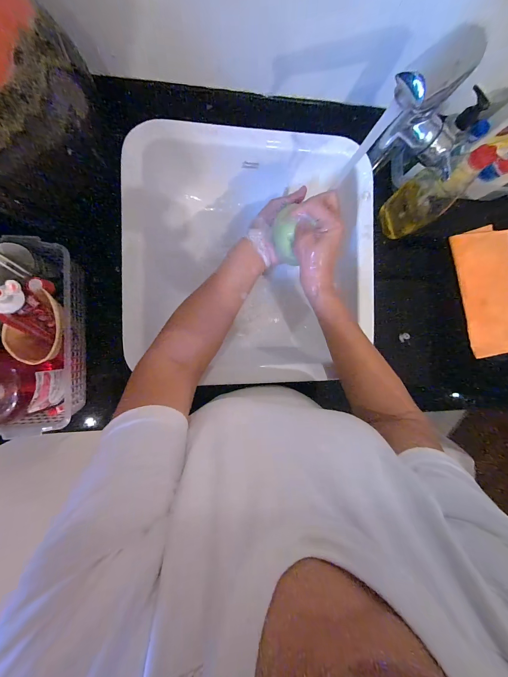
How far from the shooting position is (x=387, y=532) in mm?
183

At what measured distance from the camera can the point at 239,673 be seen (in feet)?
0.38

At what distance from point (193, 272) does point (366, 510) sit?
0.45m

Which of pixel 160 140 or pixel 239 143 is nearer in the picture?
pixel 160 140

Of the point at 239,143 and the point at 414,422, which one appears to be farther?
the point at 239,143

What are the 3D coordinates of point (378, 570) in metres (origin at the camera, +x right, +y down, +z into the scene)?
(0.079, 0.147, 0.164)

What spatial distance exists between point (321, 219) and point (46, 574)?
14.71 inches

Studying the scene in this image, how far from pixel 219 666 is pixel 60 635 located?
0.07 m

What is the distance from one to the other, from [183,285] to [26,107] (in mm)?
288

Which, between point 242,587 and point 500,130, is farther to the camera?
point 500,130

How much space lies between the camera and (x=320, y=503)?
0.646ft

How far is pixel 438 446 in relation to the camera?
31.8 cm

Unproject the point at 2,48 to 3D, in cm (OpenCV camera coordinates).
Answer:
(-21.9, -25.2, 22.4)

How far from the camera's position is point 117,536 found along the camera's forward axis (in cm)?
15.6

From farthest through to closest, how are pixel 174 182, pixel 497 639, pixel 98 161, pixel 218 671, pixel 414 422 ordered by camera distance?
pixel 174 182 > pixel 98 161 > pixel 414 422 > pixel 497 639 > pixel 218 671

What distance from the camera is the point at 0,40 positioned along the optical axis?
8.71 inches

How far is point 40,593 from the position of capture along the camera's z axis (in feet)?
0.42

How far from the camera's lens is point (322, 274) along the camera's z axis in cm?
33.1

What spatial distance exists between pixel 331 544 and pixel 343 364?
0.23 m

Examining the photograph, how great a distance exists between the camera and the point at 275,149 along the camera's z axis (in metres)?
0.42

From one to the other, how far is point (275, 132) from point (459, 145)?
0.36 m

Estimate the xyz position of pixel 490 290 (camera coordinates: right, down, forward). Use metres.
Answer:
(0.554, -0.112, 0.603)

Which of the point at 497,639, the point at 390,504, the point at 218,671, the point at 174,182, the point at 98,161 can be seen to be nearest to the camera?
the point at 218,671
